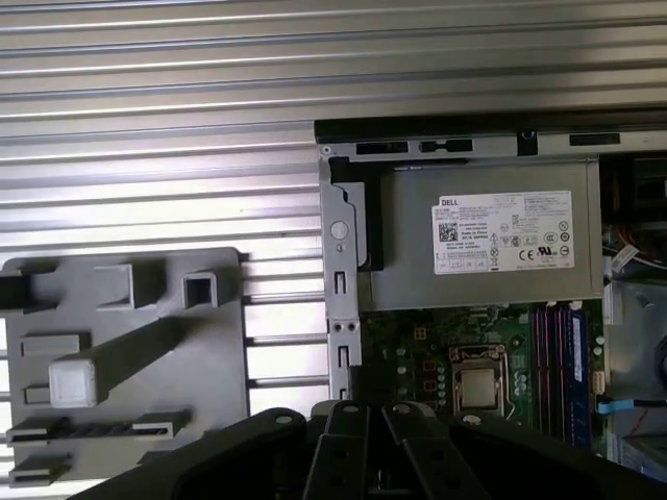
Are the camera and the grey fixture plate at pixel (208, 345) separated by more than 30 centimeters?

yes

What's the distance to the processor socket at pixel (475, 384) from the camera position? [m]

0.366 meters

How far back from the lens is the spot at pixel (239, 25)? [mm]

373 millimeters

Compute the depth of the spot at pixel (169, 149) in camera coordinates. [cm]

37.8 centimeters

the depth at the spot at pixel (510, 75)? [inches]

14.6 inches

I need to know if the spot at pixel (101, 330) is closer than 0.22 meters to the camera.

no

